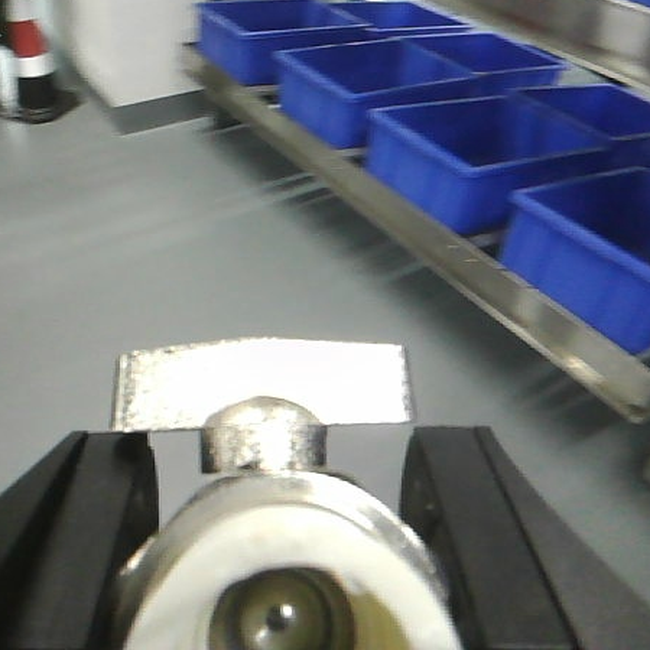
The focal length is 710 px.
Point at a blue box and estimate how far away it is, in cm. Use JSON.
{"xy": [475, 140], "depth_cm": 184.5}
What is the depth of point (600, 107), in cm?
191.9
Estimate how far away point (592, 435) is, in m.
1.561
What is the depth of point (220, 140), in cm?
256.2
